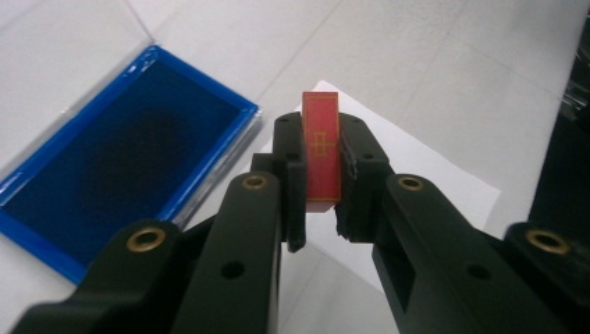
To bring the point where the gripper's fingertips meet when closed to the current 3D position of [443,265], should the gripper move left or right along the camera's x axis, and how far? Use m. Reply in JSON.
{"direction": "right", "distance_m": 0.022}

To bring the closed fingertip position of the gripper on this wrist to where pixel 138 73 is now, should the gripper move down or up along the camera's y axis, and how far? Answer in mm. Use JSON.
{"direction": "up", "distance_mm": 54}

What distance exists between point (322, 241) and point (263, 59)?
0.137 metres

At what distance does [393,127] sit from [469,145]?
59 mm

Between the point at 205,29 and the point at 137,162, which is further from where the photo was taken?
the point at 205,29

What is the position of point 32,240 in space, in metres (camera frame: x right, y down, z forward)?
(-0.129, 0.036, 0.147)

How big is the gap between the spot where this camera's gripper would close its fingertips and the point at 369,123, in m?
0.120

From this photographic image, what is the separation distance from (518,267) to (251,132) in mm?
161

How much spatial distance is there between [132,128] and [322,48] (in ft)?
0.481

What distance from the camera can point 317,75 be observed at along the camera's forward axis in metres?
0.223

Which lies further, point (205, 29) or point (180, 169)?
point (205, 29)

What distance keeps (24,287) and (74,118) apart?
0.298 feet

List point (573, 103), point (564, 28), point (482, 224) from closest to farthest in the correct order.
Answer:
point (482, 224), point (573, 103), point (564, 28)

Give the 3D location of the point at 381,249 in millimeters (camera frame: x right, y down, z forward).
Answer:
(24, 23, 85)

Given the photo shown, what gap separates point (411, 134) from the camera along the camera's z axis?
0.216 metres

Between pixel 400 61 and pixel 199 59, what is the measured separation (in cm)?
15.3

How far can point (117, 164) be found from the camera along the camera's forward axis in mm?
167

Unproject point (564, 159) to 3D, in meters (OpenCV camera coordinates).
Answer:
(0.211, -0.006, 0.235)

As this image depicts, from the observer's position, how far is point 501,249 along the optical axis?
66mm

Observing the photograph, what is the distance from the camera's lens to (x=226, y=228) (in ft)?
0.207

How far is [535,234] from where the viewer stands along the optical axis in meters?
0.065

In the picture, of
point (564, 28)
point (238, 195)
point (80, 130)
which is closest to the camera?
point (238, 195)

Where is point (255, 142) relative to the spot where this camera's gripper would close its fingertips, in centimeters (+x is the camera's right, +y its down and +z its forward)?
(-3.1, -1.1, 9.0)

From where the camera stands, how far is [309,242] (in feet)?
0.588

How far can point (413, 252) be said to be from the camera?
2.51 inches

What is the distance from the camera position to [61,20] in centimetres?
21.1
